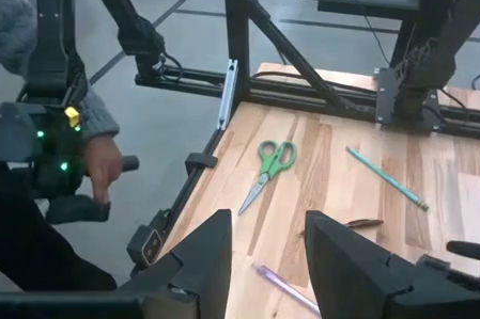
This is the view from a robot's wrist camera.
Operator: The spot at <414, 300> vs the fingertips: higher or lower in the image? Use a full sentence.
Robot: The spot at <414, 300> is lower in the image.
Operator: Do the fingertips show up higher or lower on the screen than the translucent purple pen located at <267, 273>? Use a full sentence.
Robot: The fingertips are higher in the image.
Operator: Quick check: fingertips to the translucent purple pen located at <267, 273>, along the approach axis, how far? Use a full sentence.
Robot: Looking down the gripper's axis, the fingertips are behind the translucent purple pen located at <267, 273> by 32.6 centimeters.
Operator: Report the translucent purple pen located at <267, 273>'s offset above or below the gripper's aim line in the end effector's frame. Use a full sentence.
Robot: The gripper-frame vertical offset from the gripper line to the translucent purple pen located at <267, 273> comes out to 27.7 centimeters down.
